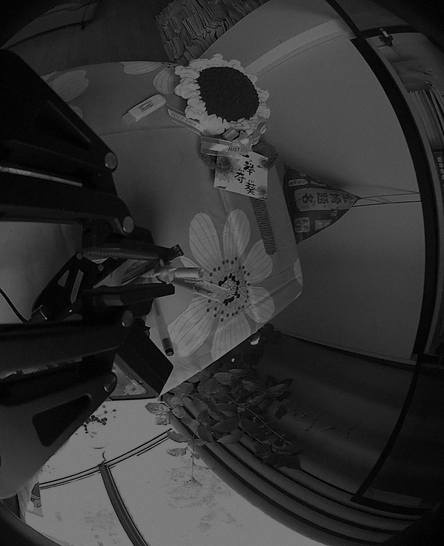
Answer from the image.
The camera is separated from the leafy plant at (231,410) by 21 inches.
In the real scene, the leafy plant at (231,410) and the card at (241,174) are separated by 24 inches, point to point.
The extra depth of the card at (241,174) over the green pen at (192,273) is 8 inches.
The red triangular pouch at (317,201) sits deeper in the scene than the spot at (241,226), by 3 inches.
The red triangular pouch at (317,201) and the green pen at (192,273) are 17 inches apart.
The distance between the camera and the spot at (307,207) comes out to 17 inches.
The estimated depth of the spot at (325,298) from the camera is 26 inches.
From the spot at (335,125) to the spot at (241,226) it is 16 inches.
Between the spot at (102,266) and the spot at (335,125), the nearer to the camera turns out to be the spot at (102,266).
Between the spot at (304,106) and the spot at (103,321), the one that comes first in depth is the spot at (103,321).
